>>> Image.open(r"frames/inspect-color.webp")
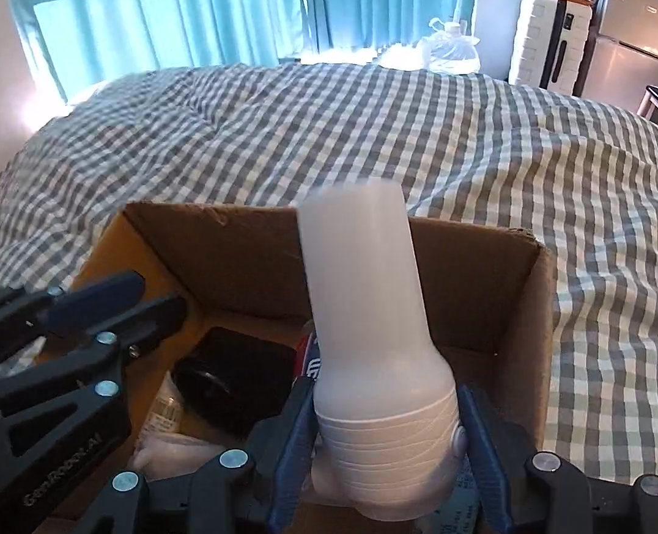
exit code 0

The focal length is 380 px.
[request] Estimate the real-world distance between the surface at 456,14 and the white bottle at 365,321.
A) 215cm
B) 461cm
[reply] A)
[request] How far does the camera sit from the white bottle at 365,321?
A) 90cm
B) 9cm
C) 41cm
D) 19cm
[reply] B)
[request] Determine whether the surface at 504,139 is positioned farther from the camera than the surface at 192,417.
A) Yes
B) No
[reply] A)
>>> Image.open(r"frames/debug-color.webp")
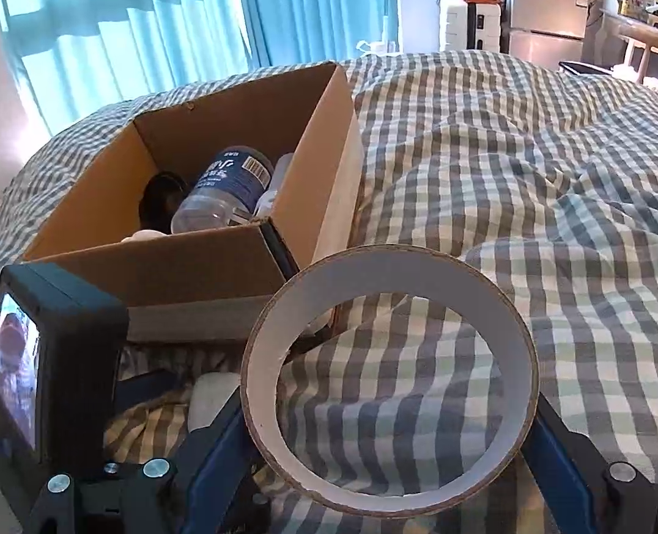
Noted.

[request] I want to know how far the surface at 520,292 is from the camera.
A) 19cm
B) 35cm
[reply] A)
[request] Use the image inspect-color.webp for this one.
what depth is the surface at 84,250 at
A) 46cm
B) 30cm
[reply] B)
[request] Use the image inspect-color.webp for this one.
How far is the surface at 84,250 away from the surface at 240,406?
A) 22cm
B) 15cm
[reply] A)
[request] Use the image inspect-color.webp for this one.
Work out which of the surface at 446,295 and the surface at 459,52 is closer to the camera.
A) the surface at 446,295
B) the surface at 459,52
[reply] A)
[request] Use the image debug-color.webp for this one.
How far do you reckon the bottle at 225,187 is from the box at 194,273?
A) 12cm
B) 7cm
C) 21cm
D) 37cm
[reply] A)
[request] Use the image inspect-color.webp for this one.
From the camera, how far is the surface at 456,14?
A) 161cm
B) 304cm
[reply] A)
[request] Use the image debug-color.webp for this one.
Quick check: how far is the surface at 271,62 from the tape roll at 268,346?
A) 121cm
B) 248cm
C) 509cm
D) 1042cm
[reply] B)
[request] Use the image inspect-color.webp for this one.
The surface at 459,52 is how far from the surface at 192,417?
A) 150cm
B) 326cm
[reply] A)
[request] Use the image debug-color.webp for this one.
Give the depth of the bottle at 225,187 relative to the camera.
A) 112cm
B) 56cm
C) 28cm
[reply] C)
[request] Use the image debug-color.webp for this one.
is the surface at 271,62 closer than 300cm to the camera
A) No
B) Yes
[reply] B)
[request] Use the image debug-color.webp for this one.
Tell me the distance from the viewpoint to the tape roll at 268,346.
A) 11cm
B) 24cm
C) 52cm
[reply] A)
